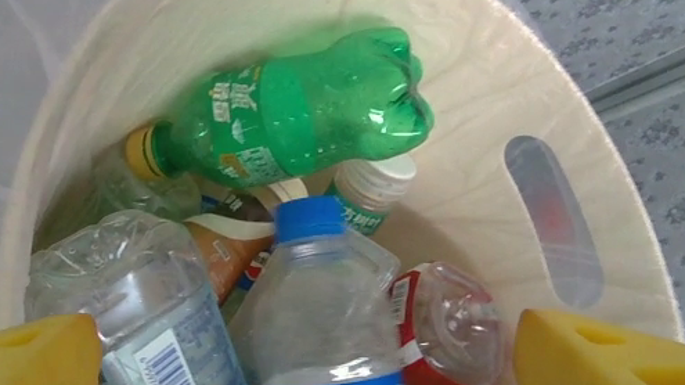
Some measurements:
<question>Suppose I flip the picture like a mirror. Where does the blue cap located at (x=310, y=216) land relative to the barcode located at (x=162, y=362): left or right?</question>
<answer>left</answer>
<question>If each were laid down on its own shelf, which would need the shorter shelf, the green bottle located at (x=260, y=123) or the barcode located at (x=162, y=362)?</question>
<answer>the barcode</answer>
<question>Suppose a life-size photo of the blue cap located at (x=310, y=216) is scaled to the real-world size of the green bottle located at (x=260, y=123). Does it get reduced?</question>
<answer>no</answer>
<question>If you spun the picture half a turn, which of the blue cap located at (x=310, y=216) or the green bottle located at (x=260, y=123) would sit lower in the frame?</question>
<answer>the green bottle</answer>
<question>Making a two-panel strip of the blue cap located at (x=310, y=216) and the barcode located at (x=162, y=362) arranged as they are in the photo, which panel goes on the left, the blue cap located at (x=310, y=216) or the barcode located at (x=162, y=362)?</question>
<answer>the barcode</answer>
